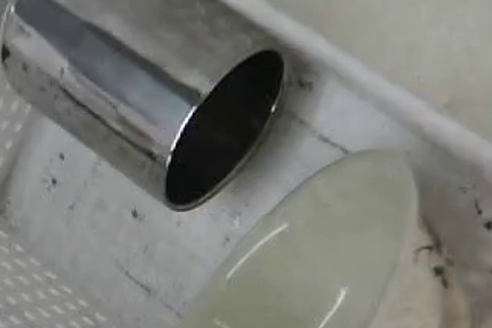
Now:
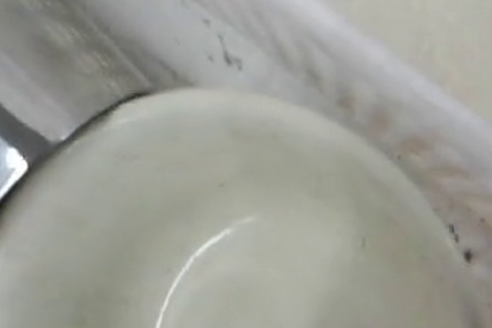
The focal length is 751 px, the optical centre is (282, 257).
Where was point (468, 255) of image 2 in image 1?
[489, 225]
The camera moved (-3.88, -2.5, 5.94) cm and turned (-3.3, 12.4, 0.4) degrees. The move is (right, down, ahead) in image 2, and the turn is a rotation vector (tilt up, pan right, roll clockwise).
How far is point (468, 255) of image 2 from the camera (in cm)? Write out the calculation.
Same point in image 1: (489, 225)
Lens distortion: small
Without the rotation = (489, 225) rotated by (3.3, -12.4, -0.4) degrees = (322, 182)
Disparity in x = 322 - 468 = -146 px
Pixels from centre = 322 - 282 = 40 px
Depth = (focal length * move right - pixels from centre * move ahead) / disparity = (751 * (-3.88) - 40 * 5.94) / (-146) = (-2913.88 - 237.6) / (-146) = -3151.48 / (-146) = 21.6 cm
